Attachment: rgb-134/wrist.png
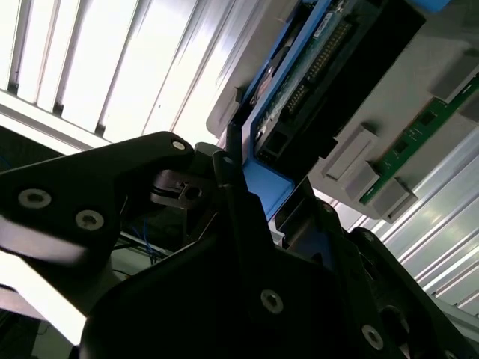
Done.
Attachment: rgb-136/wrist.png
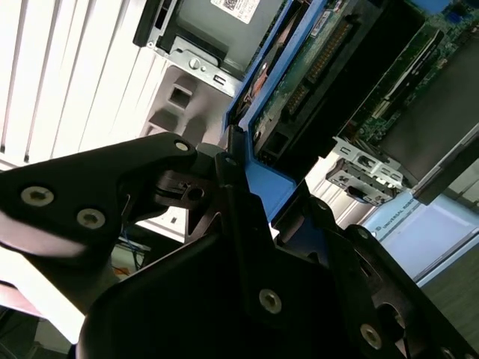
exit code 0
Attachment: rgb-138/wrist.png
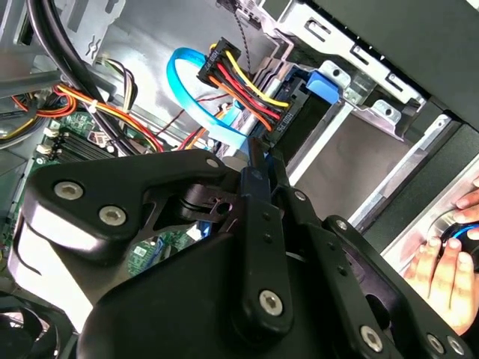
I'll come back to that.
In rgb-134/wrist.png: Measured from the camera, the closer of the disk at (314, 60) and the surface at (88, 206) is the surface at (88, 206).
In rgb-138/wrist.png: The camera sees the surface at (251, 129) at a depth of 170 millimetres.
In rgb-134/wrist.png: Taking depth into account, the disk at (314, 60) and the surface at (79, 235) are 89 millimetres apart.
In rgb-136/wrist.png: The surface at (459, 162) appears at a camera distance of 314 millimetres.
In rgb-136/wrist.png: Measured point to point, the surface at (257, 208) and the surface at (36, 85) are 501 millimetres apart.
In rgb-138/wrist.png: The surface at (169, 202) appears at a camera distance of 109 millimetres.
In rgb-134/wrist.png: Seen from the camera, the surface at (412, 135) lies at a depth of 248 millimetres.
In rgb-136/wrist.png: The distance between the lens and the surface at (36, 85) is 450 millimetres.
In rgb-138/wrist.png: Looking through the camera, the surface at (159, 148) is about 239 millimetres away.
